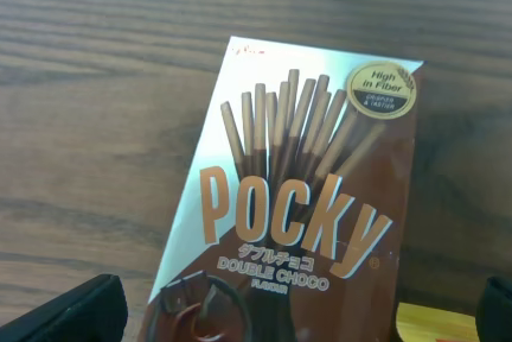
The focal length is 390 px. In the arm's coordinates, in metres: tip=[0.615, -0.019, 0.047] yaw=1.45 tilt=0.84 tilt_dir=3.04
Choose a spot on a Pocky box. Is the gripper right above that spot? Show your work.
Pocky box: pixel (295, 197)
Going straight down, the gripper lands at: (296, 299)
Offset right in the image ≈ -0.001 m
Offset up in the image ≈ 0.031 m
Image right, in the arm's axes = (cos(yaw), sin(yaw)) = (cos(1.45), sin(1.45)) = (0.121, 0.993)
Image up, in the arm's axes = (-sin(yaw), cos(yaw)) = (-0.993, 0.121)
Move = offset right · image right + offset up · image up = -0.001 · (0.121, 0.993) + 0.031 · (-0.993, 0.121) = (-0.031, 0.003) m
Target = tip + move = (0.615, -0.019) + (-0.031, 0.003) = (0.584, -0.016) m
Distance to move = √((-0.031)² + 0.003²) = 0.031 m
Lined up (within 0.02 m)? 0.031 ≥ 0.02, so no
